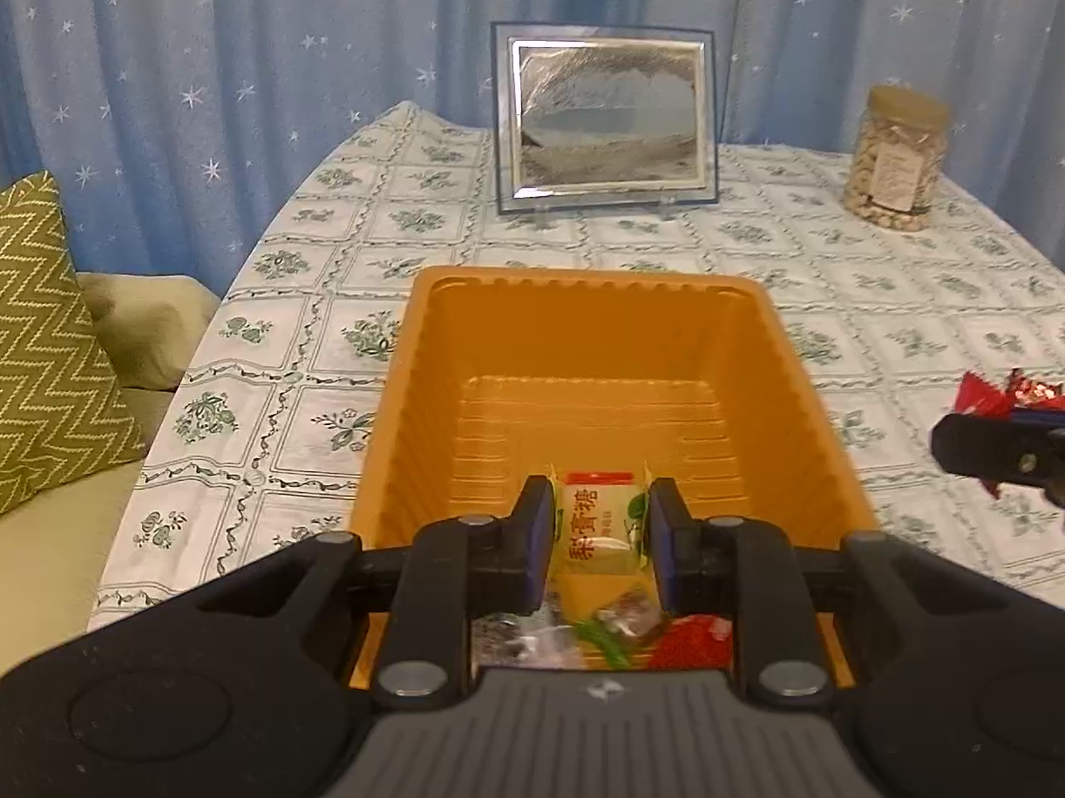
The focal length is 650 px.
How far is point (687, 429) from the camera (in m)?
0.383
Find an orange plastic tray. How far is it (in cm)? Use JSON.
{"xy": [604, 341], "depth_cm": 40.3}
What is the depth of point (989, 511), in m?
0.337
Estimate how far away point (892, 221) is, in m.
0.641
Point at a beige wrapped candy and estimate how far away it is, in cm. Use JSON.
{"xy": [600, 524], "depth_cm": 14.2}
